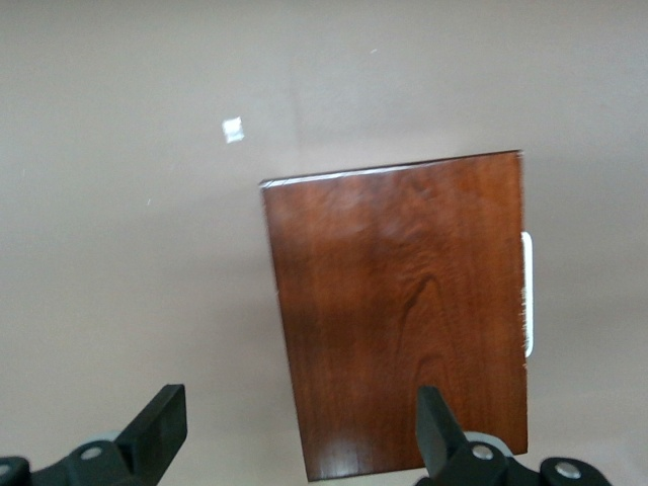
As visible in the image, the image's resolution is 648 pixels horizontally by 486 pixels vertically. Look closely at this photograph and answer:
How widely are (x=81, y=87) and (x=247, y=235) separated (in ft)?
1.02

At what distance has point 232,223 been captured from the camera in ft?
1.95

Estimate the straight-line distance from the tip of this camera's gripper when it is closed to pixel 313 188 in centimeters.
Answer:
24.8

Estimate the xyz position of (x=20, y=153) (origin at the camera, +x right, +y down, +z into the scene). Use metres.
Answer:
(-0.447, -0.137, 0.567)

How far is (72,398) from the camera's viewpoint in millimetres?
642

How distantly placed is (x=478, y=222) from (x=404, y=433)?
24.7 cm

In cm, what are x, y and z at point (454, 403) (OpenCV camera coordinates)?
(14.0, 17.3, 43.2)

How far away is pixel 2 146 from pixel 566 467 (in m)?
0.73

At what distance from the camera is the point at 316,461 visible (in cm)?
44.1

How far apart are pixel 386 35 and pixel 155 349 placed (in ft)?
1.94

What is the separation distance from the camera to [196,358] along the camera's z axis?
635 millimetres

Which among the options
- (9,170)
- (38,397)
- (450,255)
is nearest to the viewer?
(450,255)

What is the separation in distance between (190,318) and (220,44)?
0.41 m

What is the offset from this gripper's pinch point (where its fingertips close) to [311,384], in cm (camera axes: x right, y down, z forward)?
(-0.7, 8.5, 25.8)

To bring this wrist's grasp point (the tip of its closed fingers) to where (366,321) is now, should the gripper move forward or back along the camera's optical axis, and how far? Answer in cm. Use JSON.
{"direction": "forward", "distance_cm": 24.6}

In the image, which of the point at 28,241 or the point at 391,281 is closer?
the point at 391,281

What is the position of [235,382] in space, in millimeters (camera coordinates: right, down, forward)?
(-151, 222, 644)

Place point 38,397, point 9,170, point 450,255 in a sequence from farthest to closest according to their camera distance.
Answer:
1. point 38,397
2. point 9,170
3. point 450,255

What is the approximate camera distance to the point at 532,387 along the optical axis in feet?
2.17

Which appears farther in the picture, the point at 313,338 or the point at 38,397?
the point at 38,397

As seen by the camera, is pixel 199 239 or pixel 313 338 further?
pixel 199 239

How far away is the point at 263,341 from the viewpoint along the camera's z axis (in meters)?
0.63

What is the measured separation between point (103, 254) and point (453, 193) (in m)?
0.52

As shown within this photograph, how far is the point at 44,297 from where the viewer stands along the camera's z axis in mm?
609

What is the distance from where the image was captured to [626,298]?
2.081ft

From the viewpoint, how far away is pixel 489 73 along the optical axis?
56.3 cm

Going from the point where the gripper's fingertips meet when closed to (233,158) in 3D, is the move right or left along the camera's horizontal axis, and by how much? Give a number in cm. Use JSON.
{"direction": "left", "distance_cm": 12.8}
